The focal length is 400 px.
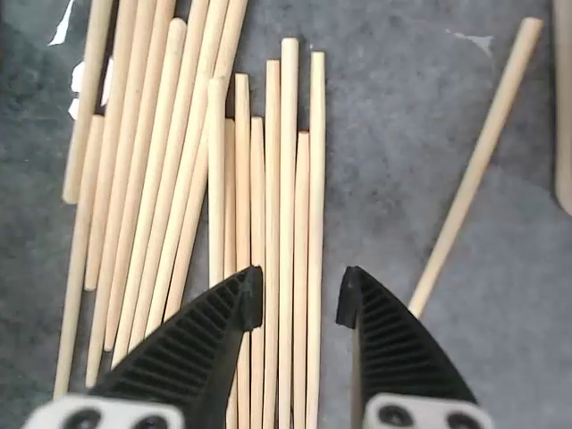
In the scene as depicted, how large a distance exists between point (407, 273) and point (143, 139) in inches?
4.67

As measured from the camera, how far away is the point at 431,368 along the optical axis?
0.087 m

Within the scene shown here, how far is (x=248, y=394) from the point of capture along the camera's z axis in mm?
190

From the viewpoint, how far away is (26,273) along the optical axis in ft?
0.563

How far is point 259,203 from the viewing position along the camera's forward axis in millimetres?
159

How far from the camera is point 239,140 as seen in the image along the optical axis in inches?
5.88

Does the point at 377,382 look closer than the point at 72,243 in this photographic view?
Yes

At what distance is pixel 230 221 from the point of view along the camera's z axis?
0.159 meters

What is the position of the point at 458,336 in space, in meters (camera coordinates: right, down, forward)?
(0.075, 0.055, 0.184)

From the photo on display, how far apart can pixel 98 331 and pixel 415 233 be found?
0.143m

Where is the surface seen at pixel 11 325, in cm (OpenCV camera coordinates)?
(-12.8, 5.0, 18.1)

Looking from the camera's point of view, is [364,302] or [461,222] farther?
[461,222]

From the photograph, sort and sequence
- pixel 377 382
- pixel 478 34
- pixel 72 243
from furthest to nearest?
pixel 72 243, pixel 478 34, pixel 377 382

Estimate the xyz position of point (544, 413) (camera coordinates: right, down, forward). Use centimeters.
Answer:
(12.6, 10.0, 20.2)

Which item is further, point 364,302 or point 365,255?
point 365,255

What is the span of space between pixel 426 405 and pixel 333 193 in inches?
3.74

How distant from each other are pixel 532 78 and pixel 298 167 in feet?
0.294

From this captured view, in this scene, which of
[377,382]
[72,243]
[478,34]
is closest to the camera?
[377,382]

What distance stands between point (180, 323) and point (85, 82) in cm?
9.5

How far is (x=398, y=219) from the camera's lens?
6.43 inches

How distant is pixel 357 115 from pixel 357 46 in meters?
0.024

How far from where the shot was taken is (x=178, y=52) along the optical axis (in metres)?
0.139

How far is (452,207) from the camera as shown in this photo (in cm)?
16.1
